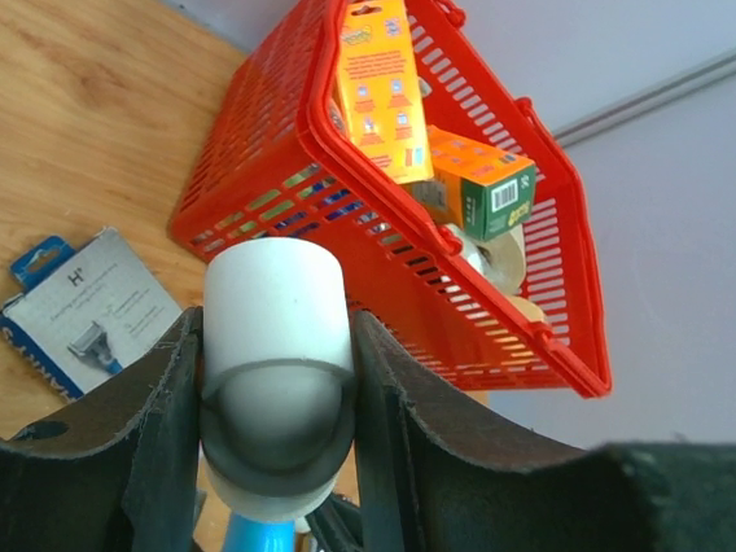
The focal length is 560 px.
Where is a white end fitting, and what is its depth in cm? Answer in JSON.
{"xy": [279, 349], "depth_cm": 11.5}
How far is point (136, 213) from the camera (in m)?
0.525
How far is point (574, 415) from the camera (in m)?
0.833
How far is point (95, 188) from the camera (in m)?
0.501
